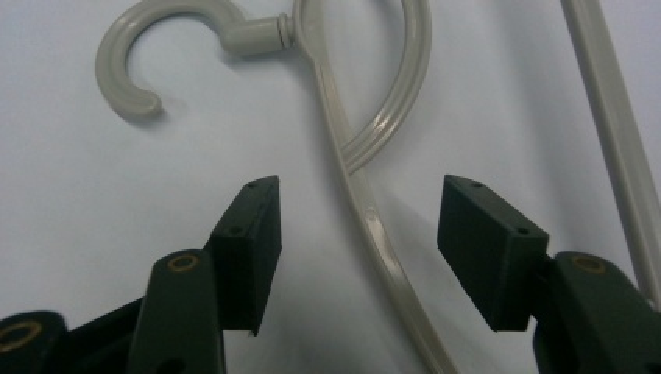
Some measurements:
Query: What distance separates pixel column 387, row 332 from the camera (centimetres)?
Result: 11.8cm.
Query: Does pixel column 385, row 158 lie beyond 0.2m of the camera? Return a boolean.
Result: False
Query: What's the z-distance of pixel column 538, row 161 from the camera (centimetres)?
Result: 13.3cm.
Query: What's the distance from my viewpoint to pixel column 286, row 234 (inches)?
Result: 5.0in.
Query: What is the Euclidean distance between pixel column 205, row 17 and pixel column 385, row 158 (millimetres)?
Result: 102mm.
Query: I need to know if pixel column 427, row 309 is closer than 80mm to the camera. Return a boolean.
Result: False
